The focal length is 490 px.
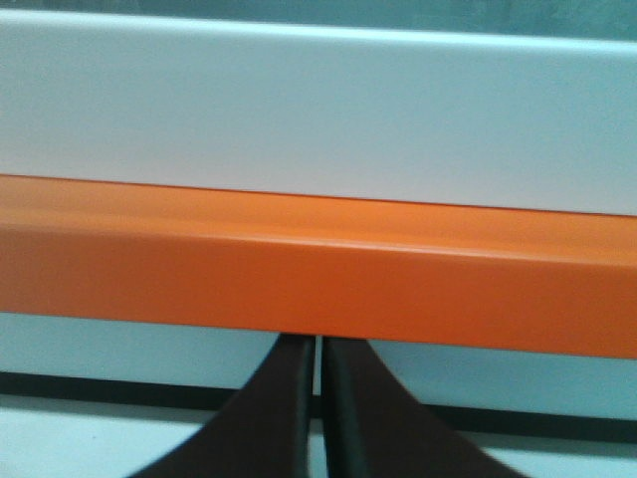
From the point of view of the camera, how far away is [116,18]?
0.329 feet

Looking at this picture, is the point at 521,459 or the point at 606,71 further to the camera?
the point at 521,459

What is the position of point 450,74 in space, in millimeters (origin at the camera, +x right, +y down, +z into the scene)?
(27, -31, 102)

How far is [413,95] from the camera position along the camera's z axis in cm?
10.5

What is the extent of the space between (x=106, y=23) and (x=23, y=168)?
0.136 feet

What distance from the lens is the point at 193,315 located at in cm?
10.3

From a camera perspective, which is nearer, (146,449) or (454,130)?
(454,130)

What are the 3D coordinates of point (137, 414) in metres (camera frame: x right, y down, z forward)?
(-0.058, 0.061, 0.157)

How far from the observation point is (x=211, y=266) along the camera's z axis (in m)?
0.100

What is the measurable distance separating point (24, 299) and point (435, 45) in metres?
0.101

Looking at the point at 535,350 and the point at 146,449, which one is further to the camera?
the point at 146,449

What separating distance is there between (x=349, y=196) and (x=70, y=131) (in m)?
0.066

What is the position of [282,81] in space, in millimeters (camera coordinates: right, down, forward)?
(-8, -30, 105)

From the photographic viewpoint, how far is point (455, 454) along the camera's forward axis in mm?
64

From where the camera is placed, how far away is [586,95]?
103mm

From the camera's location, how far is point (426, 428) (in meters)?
0.069

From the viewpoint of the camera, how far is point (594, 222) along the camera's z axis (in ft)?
0.362

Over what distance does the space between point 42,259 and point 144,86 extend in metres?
0.042

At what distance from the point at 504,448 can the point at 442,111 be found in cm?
10.5

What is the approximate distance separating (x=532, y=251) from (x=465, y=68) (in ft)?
0.131

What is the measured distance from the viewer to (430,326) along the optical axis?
0.331 ft
